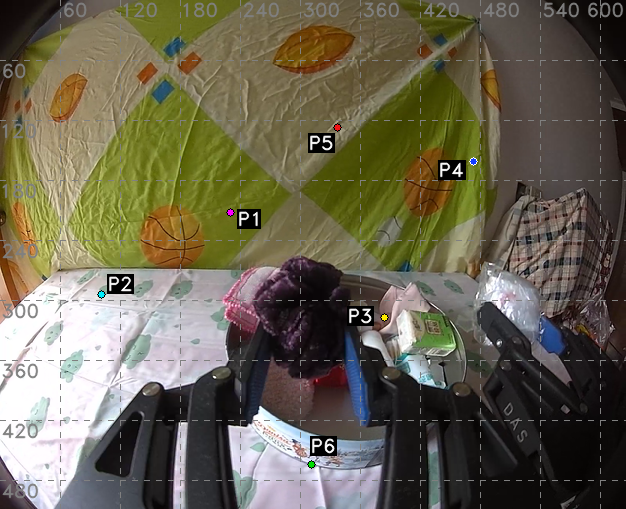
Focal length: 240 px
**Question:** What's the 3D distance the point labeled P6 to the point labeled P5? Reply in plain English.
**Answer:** The vector from the point labeled P6 to the point labeled P5 has a length of 48.6 cm.

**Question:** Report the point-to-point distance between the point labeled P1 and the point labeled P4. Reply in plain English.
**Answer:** distance from the point labeled P1 to the point labeled P4 is roughly 55.8 cm

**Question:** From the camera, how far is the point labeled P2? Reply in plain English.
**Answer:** In camera coordinates, the point labeled P2 has a depth of 36.4 cm.

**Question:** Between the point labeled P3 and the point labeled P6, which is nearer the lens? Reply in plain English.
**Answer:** Looking at the point labeled P6 and the point labeled P3, what sits nearer the lens is the point labeled P6.

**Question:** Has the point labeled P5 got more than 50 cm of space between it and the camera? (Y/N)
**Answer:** N

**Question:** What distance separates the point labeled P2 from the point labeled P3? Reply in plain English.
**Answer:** The direct distance between the point labeled P2 and the point labeled P3 works out to 54.2 cm.

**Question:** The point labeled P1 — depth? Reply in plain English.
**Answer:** Along the camera's viewing axis, the point labeled P1 is 42.6 cm out.

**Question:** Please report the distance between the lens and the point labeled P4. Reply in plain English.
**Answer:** In camera coordinates, the point labeled P4 has a depth of 42.2 cm.

